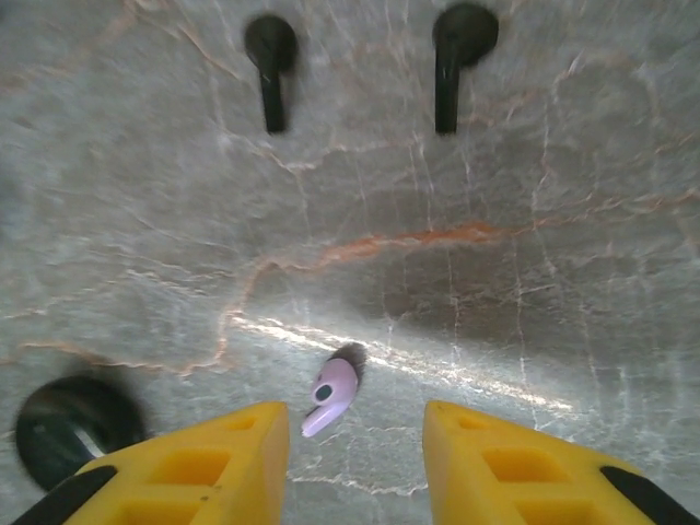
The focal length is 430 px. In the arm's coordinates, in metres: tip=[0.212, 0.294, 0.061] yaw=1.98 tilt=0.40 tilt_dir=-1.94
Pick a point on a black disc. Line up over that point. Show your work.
Black disc: at (77, 427)
Spot straight below the gripper: (396, 345)
Offset right in the image ≈ -0.112 m
Offset up in the image ≈ -0.035 m
Image right, in the arm's axes = (cos(yaw), sin(yaw)) = (cos(1.98), sin(1.98)) = (-0.398, 0.917)
Image up, in the arm's axes = (-sin(yaw), cos(yaw)) = (-0.917, -0.398)
Move = offset right × image right + offset up × image up = -0.112 × (-0.398, 0.917) + (-0.035) × (-0.917, -0.398) = (0.077, -0.089) m
New position = tip + move = (0.212, 0.294) + (0.077, -0.089) = (0.289, 0.205) m
Length of the move = √(0.077² + (-0.089)²) = 0.118 m
Lined up to begin with (within 0.02 m)? 0.118 ≥ 0.02, so no
